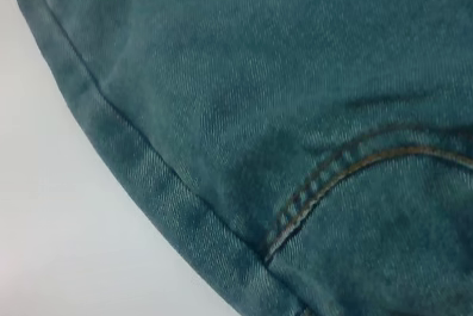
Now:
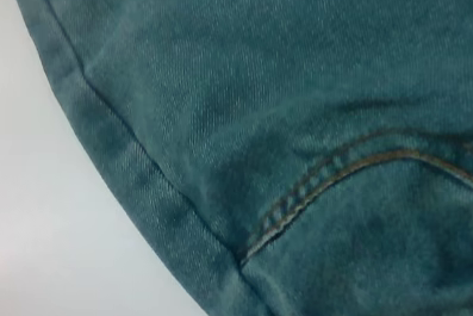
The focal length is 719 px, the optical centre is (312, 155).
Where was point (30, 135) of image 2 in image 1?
[54, 148]
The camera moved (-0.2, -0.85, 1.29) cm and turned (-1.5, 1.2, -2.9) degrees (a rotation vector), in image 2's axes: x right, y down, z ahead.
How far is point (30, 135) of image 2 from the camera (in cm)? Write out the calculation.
Same point in image 1: (54, 148)
Lens distortion: small
Corrected for the turn = (54, 148) rotated by (1.5, -1.2, 2.9) degrees = (38, 116)
Disparity in y = 116 - 135 = -19 px
Pixels from centre = 116 - 155 = -39 px
Depth = (focal length × move down - pixels from centre × move ahead) / disparity = (719 × (-0.85) - (-39) × 1.29) / (-19) = (-611.15 - (-50.31)) / (-19) = -560.84 / (-19) = 29.5 cm
